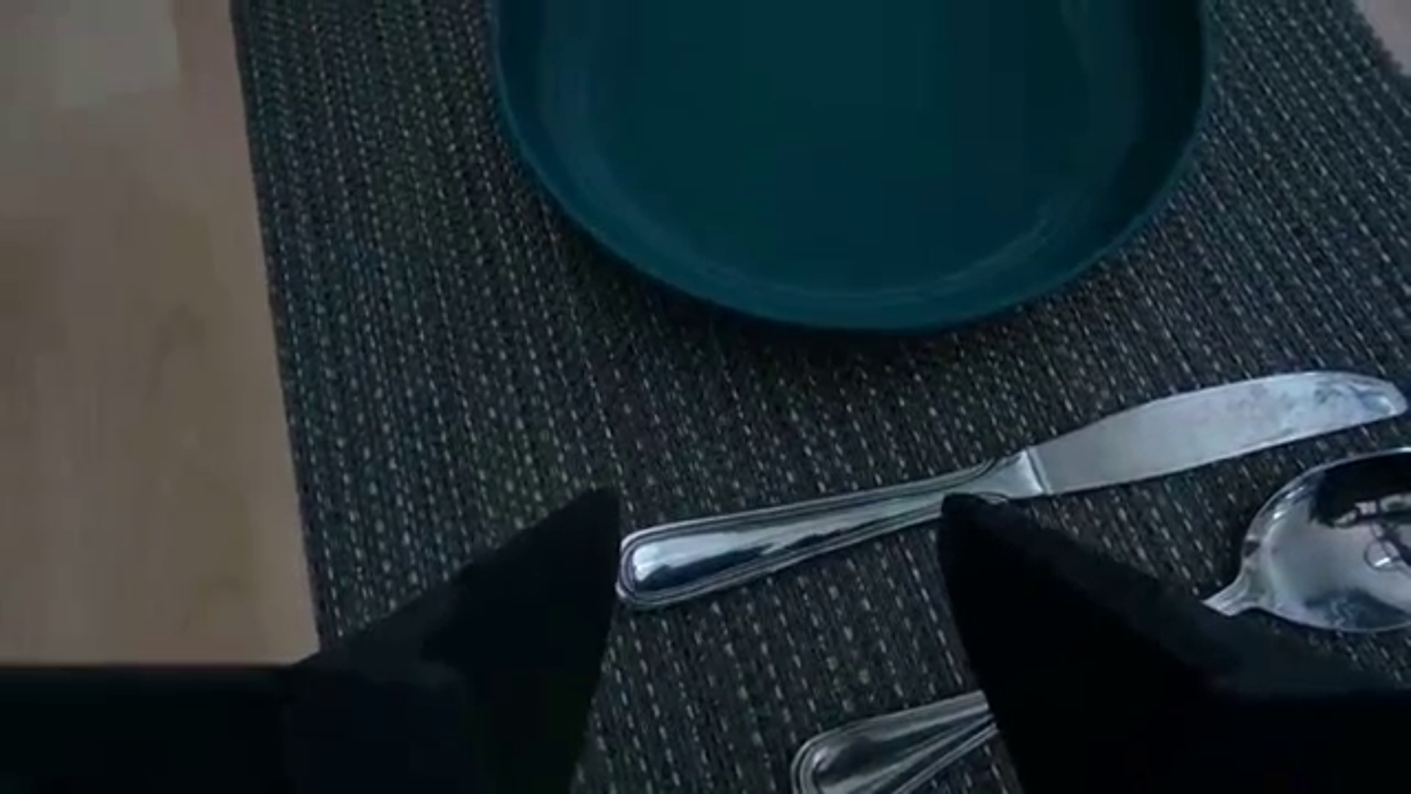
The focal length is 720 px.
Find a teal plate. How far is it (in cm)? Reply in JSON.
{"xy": [854, 164], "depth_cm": 22.1}
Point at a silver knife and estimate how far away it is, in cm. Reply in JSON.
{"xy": [693, 559], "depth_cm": 18.1}
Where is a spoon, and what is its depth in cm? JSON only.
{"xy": [1326, 550], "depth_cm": 16.9}
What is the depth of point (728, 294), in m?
0.202
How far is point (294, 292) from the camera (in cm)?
22.3
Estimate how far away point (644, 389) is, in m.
0.208
